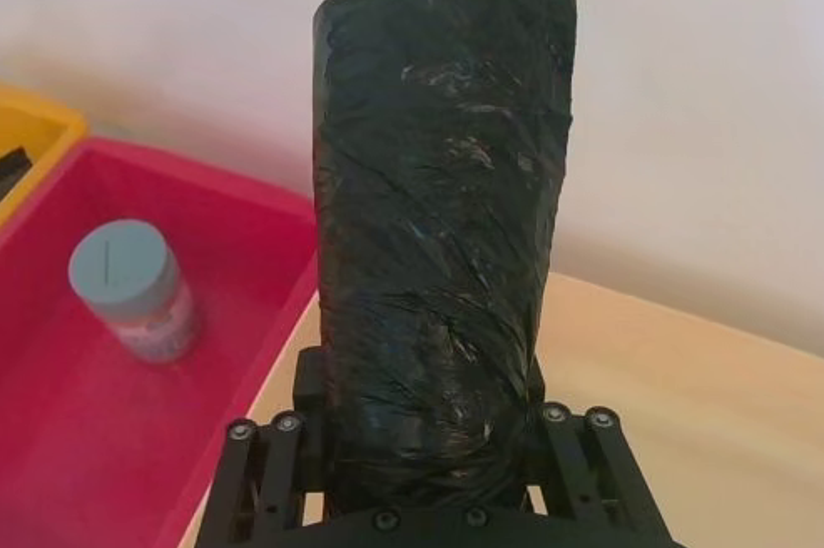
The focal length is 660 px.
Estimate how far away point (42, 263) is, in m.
0.386
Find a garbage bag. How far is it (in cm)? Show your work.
Location: (445, 65)
Edge pixels: (320, 240), (550, 240)
Span in pixels = 550 − 320 = 230 px
Physical span ≈ 4.7 cm
Distance from the camera = focal length × physical span / span in pixels = 660 × 4.7 / 230 = 13.5 cm
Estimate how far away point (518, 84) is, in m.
0.125
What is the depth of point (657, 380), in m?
0.359
